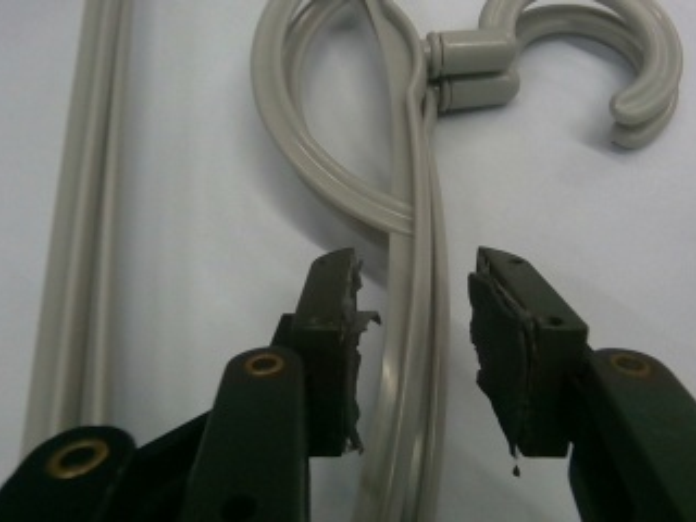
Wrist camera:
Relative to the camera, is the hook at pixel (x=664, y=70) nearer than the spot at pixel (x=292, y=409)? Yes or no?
no
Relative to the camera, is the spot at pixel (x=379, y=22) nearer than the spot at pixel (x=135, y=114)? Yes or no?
yes
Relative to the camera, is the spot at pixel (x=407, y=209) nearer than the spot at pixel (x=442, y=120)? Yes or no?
yes
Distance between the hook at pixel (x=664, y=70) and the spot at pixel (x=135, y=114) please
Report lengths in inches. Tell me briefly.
About 7.0 inches.
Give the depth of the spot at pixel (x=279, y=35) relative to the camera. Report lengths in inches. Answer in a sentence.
I'd estimate 6.0 inches.
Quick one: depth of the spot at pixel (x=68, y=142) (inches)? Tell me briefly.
Looks like 6.5 inches.
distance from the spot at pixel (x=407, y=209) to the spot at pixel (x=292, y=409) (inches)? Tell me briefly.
Around 2.9 inches.
